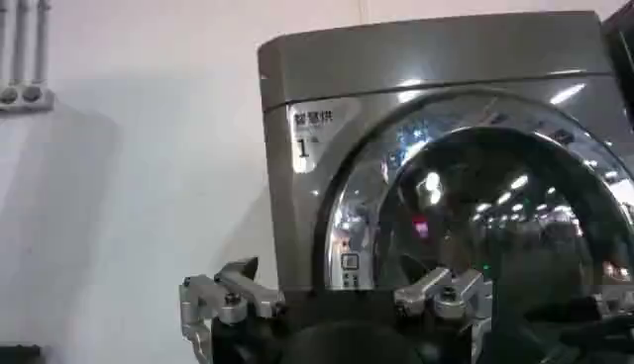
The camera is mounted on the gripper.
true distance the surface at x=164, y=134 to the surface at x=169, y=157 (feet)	0.3
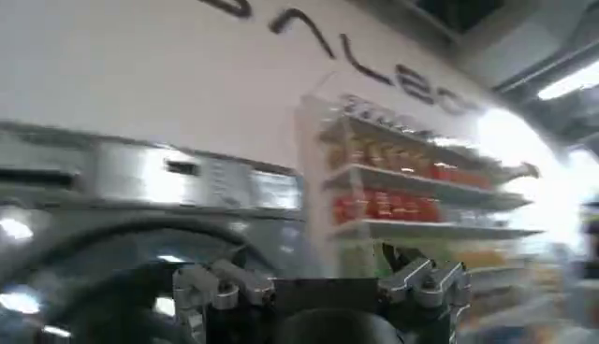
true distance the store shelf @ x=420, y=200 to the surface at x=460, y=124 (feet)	7.3
